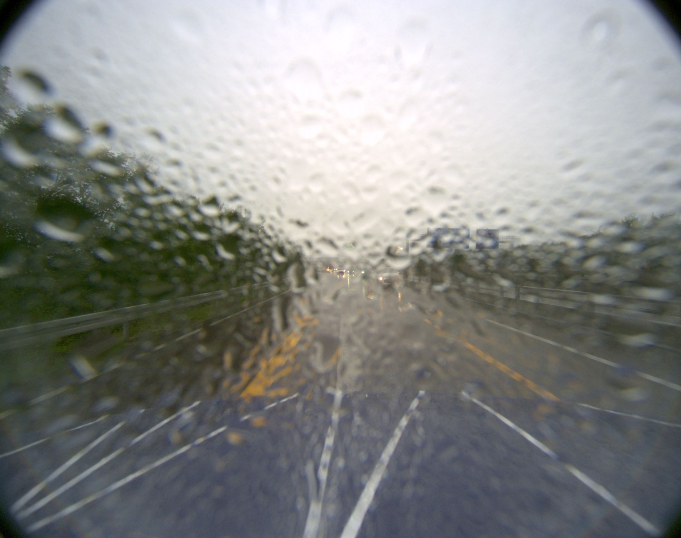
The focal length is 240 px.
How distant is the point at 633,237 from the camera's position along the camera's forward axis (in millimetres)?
32476

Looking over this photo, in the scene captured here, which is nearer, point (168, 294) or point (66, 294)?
point (66, 294)

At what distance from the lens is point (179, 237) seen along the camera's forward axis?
12774mm

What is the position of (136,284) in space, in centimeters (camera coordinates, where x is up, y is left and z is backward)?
(-51, 842, -982)

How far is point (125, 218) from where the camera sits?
1141 cm

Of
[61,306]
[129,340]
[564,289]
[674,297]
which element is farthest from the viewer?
[564,289]

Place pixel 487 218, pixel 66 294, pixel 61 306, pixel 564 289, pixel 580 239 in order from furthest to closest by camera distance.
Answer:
1. pixel 487 218
2. pixel 580 239
3. pixel 564 289
4. pixel 66 294
5. pixel 61 306

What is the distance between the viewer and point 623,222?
3376cm

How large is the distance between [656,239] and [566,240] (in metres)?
21.2

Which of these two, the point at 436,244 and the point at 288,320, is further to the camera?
the point at 436,244

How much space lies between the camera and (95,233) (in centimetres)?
984

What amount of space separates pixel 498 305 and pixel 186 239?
16.5 m

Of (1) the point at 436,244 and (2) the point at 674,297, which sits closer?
(2) the point at 674,297

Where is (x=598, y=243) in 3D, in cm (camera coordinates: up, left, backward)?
(444, -4020, -3741)

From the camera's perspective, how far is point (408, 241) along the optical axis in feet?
168

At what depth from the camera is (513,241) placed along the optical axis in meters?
51.8

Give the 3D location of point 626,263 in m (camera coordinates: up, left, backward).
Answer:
(1.14, -38.07, -31.97)

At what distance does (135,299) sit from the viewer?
10.1 metres

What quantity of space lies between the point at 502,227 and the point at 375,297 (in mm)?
50235

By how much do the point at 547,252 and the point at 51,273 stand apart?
61.3 meters

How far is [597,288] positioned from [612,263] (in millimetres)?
32441

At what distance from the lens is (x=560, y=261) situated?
40.9m

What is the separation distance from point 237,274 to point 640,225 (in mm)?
51344
